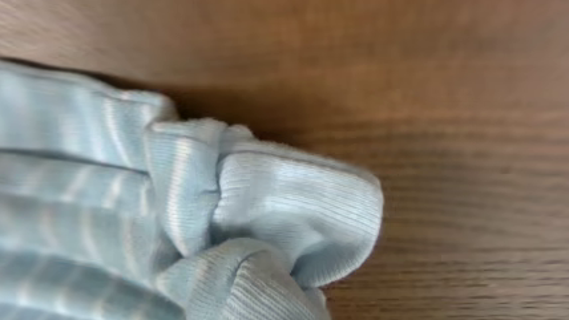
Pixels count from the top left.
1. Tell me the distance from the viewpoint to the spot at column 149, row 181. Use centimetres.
Approx. 10.4 centimetres
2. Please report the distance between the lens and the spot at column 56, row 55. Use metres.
Approx. 0.104 metres
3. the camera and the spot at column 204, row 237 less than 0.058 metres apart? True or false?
False
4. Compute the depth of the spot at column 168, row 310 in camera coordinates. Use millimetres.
Approx. 107 millimetres
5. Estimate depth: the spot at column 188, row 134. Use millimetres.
Approx. 92 millimetres
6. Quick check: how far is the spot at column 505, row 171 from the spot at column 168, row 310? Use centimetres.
Approx. 9.0 centimetres
